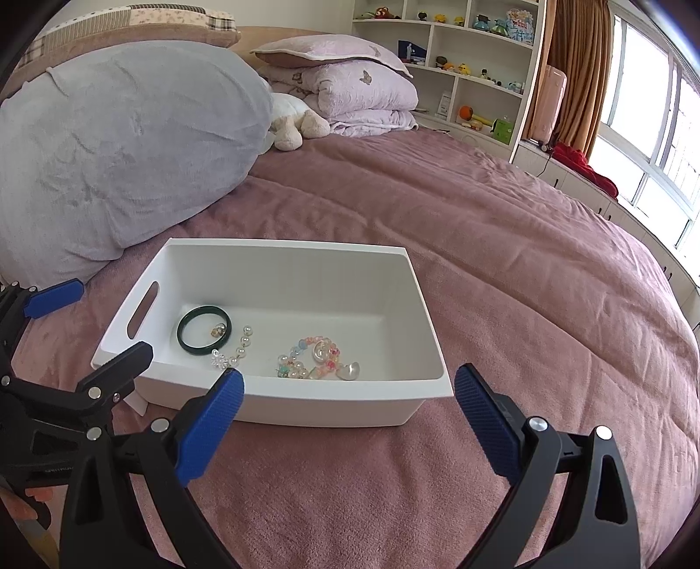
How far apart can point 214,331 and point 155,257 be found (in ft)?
0.374

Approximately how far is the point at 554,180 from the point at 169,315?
6.044 ft

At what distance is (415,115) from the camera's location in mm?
1230

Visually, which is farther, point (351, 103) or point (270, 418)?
point (351, 103)

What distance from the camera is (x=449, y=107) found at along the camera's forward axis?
3.606 feet

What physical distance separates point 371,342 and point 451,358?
0.322 ft

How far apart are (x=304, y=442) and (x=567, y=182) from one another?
1.801 m

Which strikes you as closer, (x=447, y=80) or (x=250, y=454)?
(x=250, y=454)

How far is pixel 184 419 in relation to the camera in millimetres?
69

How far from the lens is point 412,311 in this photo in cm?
25.5

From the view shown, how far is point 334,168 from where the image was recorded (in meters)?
0.591

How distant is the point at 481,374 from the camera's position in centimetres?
27.1

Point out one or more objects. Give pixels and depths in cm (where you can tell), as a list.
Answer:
- green bangle (204, 330)
- white bin (419, 306): 23.9 cm
- bed (502, 244): 42.8 cm

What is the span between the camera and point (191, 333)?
0.951 feet

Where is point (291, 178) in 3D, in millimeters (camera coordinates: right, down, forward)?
(-135, -258, 569)

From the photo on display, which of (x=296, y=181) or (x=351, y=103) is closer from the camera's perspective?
(x=296, y=181)

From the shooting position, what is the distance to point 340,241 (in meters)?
0.429

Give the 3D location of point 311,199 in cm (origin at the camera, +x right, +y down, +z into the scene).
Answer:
(-7.6, -17.9, 50.5)
